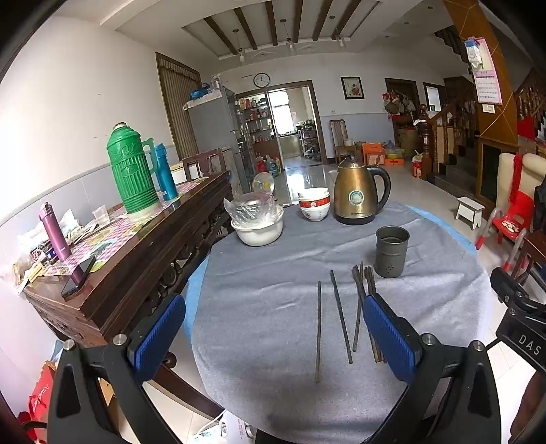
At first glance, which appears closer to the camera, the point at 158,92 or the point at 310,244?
the point at 310,244

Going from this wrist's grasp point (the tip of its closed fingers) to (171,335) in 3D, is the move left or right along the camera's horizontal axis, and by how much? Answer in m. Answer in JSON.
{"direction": "left", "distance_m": 0.052}

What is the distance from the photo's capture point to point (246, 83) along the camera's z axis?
3743mm

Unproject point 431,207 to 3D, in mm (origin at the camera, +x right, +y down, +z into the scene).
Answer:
(1795, -306, 1858)

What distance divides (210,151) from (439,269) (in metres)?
1.76

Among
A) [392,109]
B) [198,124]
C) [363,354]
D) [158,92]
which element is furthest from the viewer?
[392,109]

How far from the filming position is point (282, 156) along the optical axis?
4.53m

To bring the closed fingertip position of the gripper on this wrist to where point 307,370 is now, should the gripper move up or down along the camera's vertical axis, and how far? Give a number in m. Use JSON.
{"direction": "down", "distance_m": 0.193}

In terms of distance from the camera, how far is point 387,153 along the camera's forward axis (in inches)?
146.64

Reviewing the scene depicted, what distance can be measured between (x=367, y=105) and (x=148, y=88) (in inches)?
171.57

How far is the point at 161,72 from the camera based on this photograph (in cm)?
185.7

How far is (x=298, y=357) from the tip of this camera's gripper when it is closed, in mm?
268

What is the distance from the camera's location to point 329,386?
0.26m

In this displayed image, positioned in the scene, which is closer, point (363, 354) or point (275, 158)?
point (363, 354)

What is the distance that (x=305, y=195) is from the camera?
0.73 meters

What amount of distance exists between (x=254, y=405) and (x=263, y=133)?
4.87 meters

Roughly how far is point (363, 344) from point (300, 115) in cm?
496.2

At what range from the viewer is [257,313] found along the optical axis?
0.44 m

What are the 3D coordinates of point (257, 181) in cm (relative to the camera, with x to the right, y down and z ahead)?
(-19.8, -70.3, 272.3)

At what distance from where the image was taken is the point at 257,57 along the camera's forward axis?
3166 millimetres

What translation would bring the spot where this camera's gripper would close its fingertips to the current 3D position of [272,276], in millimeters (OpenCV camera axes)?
(0, 76, 412)

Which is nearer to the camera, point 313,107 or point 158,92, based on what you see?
point 158,92

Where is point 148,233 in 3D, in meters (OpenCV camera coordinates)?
(-0.306, -0.003, 0.453)

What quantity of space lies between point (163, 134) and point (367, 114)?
421.2cm

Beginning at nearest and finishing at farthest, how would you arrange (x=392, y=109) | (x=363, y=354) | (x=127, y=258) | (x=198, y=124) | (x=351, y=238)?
(x=363, y=354) < (x=127, y=258) < (x=351, y=238) < (x=198, y=124) < (x=392, y=109)

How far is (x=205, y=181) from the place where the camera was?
2.963 feet

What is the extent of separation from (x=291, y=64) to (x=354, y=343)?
16.513 feet
